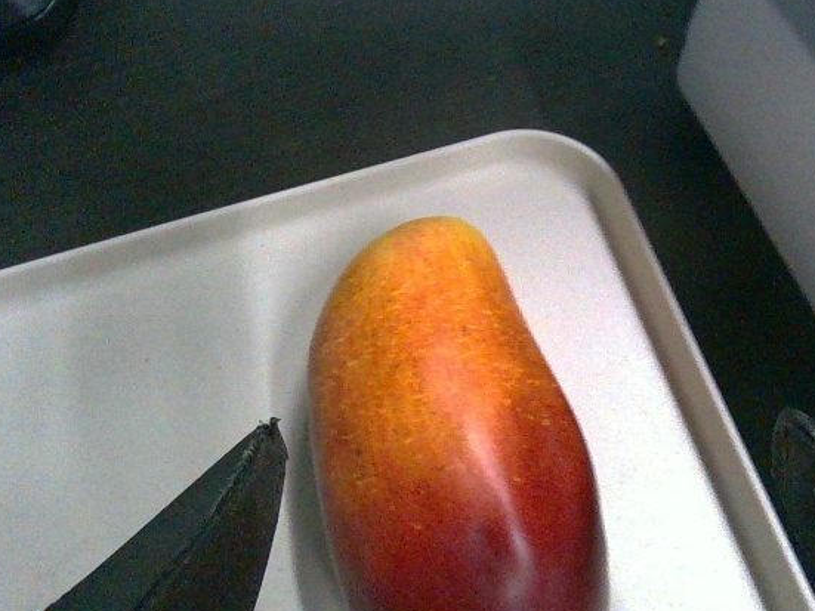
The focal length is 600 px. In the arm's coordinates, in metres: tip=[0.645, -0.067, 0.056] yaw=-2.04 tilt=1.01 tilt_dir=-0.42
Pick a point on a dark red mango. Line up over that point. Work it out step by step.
Dark red mango: pixel (453, 447)
Going straight down, the gripper lands at: (525, 467)
Error right in the image: about -0.013 m
Error up in the image: about 0.004 m
Image right, in the arm's axes = (cos(yaw), sin(yaw)) = (cos(-2.04), sin(-2.04)) = (-0.452, -0.892)
Image up, in the arm's axes = (-sin(yaw), cos(yaw)) = (0.892, -0.452)
Move = error right * image right + error up * image up = -0.013 * (-0.452, -0.892) + 0.004 * (0.892, -0.452) = (0.009, 0.010) m
Goal = tip + move = (0.645, -0.067) + (0.009, 0.010) = (0.654, -0.057) m
Length of the move = sqrt(0.009^2 + 0.010^2) = 0.013 m
Lined up already (within 0.02 m)? 0.013 < 0.02, so yes
